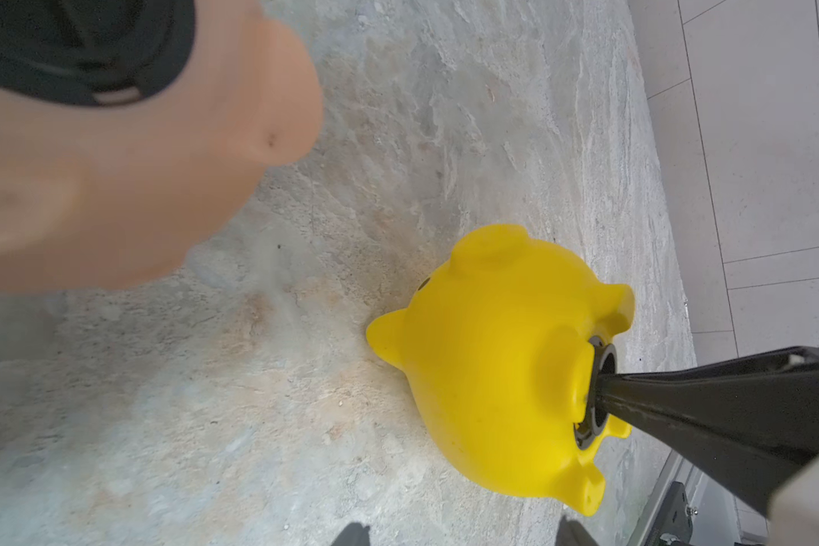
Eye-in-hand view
The up/down move of the end effector in its own frame that lines it up with the dark round insert located at 65,28 is 10.0 cm up.
The left-right offset of the dark round insert located at 65,28 with respect to the end effector is 6.6 cm to the left.
The gripper's remaining advance to be level with the dark round insert located at 65,28 is 1.5 cm.
